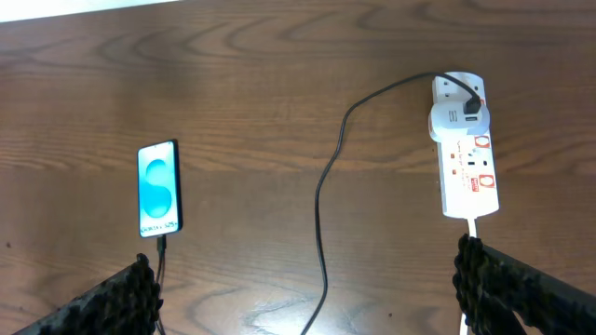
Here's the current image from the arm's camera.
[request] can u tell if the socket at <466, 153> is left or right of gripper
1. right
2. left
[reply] 1.
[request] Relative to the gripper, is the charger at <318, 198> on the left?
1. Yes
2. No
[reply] 2.
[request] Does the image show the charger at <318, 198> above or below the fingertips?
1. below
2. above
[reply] 2.
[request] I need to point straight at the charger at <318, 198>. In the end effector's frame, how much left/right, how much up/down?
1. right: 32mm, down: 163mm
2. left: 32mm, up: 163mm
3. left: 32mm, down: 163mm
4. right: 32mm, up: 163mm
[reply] 1.
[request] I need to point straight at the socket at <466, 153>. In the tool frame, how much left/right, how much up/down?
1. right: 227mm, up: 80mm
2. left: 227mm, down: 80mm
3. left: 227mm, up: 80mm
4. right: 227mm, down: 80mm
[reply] 4.
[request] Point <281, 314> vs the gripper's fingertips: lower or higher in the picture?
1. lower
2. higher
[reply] 1.
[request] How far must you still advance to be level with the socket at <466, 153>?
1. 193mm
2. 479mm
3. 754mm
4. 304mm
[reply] 4.
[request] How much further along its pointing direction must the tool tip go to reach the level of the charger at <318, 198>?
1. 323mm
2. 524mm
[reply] 1.
